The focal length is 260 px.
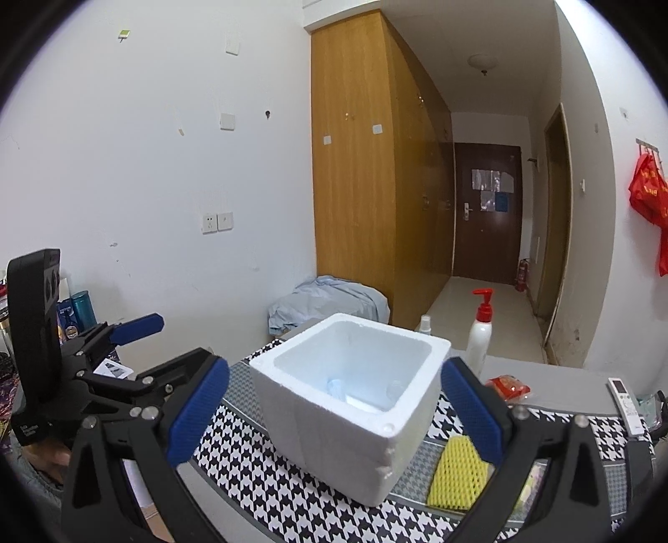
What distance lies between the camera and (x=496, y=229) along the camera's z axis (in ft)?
10.191

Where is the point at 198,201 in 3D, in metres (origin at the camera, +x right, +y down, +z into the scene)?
(-0.630, -0.381, 1.020)

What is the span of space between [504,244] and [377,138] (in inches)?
112.00

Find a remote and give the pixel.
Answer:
(624, 401)

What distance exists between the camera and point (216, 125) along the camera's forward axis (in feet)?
3.222

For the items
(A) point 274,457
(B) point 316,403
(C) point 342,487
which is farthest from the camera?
(A) point 274,457

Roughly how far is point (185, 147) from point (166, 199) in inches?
10.11

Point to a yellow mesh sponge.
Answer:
(457, 474)

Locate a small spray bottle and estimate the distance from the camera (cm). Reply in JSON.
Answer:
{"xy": [425, 324], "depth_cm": 43.8}

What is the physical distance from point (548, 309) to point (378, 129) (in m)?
2.454

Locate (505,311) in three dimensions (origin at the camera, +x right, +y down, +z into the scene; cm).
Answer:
(188.0, 30.1, 235.1)

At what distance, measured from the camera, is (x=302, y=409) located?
22.0 cm

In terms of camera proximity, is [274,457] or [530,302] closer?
[274,457]

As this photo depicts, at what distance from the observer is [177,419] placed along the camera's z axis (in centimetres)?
6.2

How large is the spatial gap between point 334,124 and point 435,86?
5.989ft

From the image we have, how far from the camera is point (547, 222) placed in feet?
6.276

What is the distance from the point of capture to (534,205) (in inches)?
99.92

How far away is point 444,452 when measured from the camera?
26.8cm

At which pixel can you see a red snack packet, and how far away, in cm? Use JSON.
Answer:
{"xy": [509, 386], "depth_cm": 36.0}

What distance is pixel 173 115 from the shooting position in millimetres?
787

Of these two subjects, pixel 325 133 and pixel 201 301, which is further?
pixel 325 133
